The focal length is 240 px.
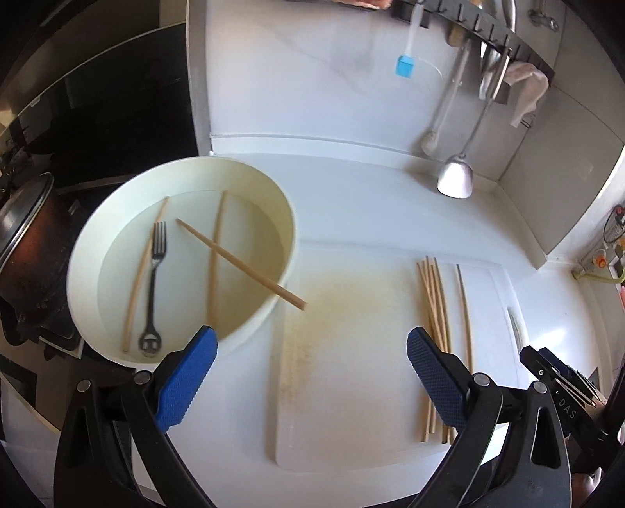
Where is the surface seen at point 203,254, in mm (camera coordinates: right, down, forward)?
(-130, -8, 264)

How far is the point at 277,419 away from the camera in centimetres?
18.9

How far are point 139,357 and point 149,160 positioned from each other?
36.5cm

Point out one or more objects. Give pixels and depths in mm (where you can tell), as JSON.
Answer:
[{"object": "white cutting board", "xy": [352, 371], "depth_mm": 221}, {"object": "metal fork", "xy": [151, 297], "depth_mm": 219}, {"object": "cream bowl", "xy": [252, 318], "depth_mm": 175}, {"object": "dark lidded pot", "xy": [27, 242]}]

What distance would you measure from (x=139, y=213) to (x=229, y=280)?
0.20m

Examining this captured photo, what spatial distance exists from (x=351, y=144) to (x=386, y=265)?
278 mm

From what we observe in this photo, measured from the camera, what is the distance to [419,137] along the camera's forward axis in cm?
42.8

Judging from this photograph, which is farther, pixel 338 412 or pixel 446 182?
pixel 446 182

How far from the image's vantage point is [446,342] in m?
0.24

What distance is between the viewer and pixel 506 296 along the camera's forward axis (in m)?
0.30

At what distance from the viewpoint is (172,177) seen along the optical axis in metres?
0.29

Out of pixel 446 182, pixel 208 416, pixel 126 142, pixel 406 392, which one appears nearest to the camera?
pixel 208 416

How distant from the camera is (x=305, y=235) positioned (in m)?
0.33

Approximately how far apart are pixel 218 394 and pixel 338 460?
0.13m

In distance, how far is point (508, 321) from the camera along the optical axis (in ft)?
0.90

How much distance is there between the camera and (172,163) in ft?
0.92

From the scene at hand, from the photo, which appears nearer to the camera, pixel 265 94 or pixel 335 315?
pixel 335 315

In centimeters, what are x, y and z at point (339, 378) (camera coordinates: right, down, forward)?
(2.6, 11.5, 21.6)
